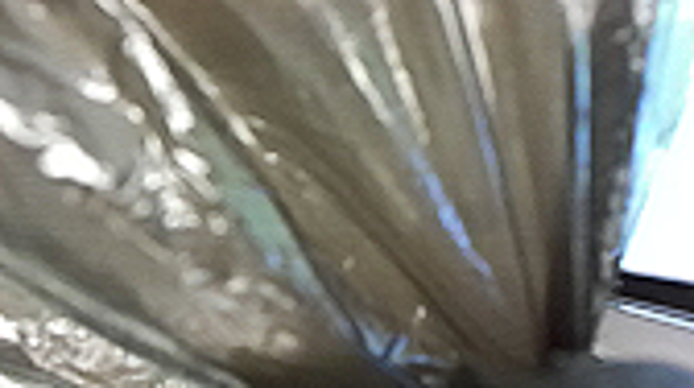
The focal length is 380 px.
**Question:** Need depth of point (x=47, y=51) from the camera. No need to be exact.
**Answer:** About 9cm

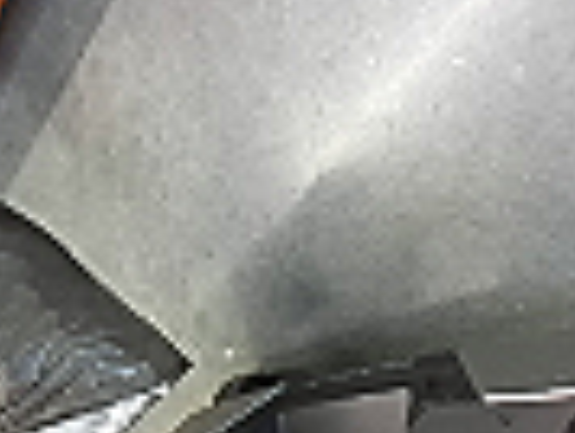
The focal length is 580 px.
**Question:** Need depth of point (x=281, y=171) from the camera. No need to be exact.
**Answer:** About 87cm

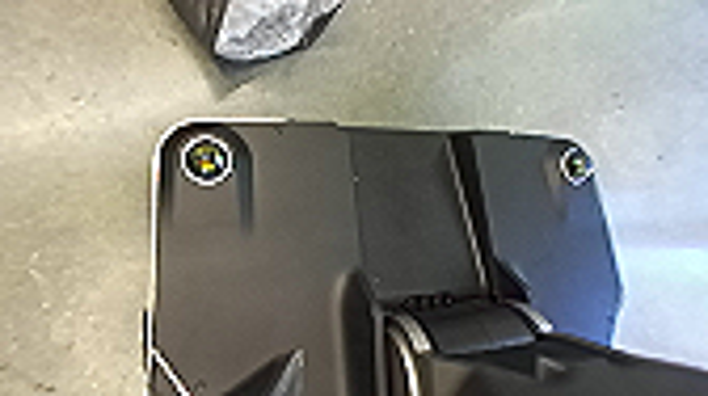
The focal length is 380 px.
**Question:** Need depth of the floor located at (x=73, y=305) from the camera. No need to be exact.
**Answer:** About 63cm

